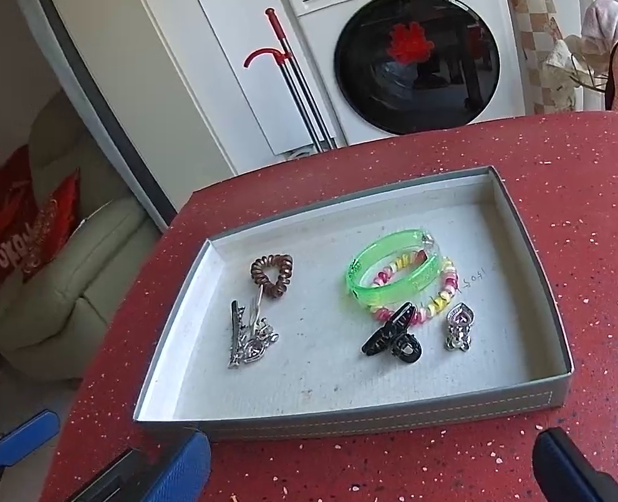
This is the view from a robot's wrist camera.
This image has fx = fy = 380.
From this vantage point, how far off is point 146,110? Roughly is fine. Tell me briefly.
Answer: 98 cm, roughly.
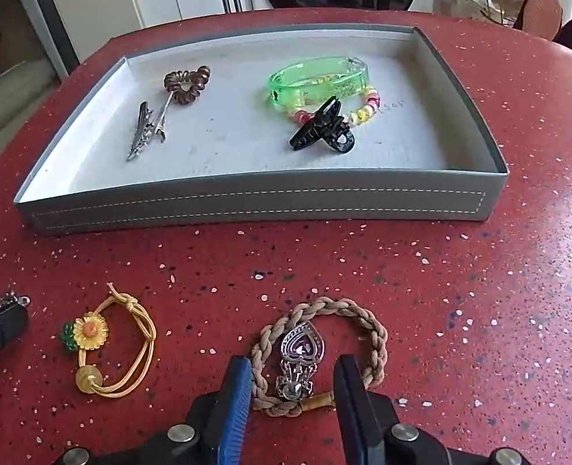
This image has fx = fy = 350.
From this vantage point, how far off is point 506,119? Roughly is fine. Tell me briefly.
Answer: 24 cm, roughly.
